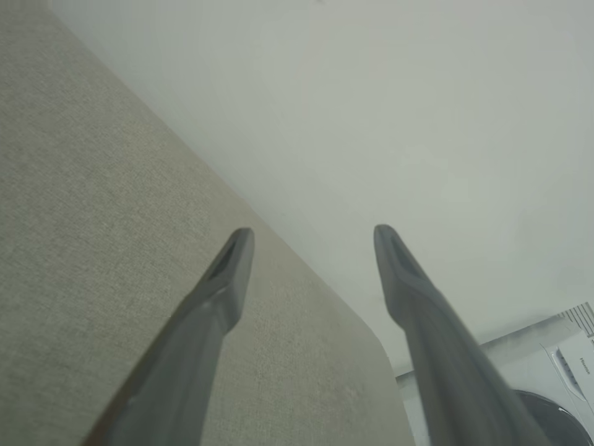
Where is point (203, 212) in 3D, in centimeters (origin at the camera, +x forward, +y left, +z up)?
(35.2, 10.5, 1.3)

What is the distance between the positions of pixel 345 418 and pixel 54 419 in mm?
321

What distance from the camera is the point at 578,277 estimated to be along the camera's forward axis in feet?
3.02

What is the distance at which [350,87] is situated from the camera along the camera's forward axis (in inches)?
21.43

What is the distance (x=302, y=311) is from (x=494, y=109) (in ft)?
1.85

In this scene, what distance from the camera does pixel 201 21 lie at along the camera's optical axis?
1.563 feet

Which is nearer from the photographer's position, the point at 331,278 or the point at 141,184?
the point at 141,184

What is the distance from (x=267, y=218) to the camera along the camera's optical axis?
0.71 m

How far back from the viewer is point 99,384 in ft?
0.59

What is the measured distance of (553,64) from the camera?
0.53 metres

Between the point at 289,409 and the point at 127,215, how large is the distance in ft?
0.76

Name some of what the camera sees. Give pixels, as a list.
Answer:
- white washing machine [576, 384]

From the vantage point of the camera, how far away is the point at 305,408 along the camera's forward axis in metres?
0.32

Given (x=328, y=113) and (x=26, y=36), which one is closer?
(x=26, y=36)

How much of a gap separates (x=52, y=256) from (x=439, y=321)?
0.722 feet

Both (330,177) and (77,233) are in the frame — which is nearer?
(77,233)

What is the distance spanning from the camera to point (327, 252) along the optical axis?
0.79m

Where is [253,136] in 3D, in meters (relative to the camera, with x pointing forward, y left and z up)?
(0.591, 0.083, 0.168)
